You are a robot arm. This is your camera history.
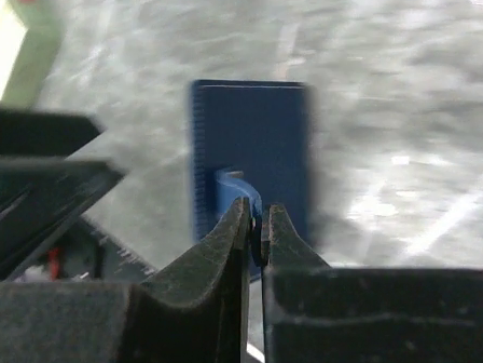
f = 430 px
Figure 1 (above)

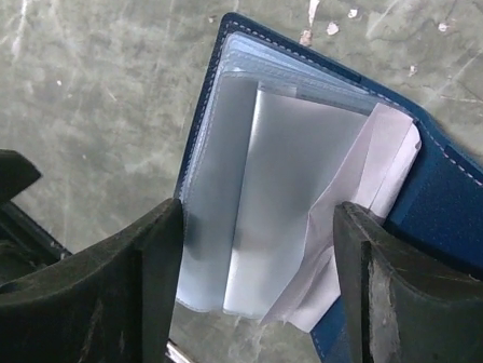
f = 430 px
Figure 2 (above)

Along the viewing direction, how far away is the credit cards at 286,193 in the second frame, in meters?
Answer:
I'd say 0.139 metres.
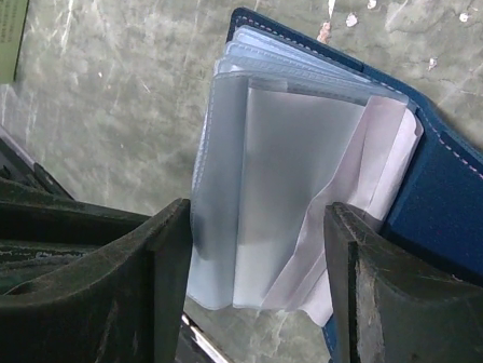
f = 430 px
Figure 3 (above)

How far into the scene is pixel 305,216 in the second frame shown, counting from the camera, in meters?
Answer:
About 0.143 metres.
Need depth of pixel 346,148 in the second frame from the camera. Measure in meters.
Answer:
Somewhere near 0.132 metres.
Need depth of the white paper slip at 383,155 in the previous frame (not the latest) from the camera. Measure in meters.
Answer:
About 0.130 metres from the camera.
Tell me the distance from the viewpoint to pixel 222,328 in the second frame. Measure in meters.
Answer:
Close to 0.224 metres.
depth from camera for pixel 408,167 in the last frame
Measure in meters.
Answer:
Roughly 0.124 metres.
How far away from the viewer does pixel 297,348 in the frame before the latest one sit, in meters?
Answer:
0.194 metres or so.
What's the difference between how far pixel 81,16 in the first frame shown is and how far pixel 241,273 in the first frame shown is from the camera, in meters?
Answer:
Just about 0.273 metres.
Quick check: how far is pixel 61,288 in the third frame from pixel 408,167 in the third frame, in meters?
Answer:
Just about 0.097 metres.
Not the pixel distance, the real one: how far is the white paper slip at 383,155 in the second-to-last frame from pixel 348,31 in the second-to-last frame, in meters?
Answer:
Around 0.043 metres, point to point.
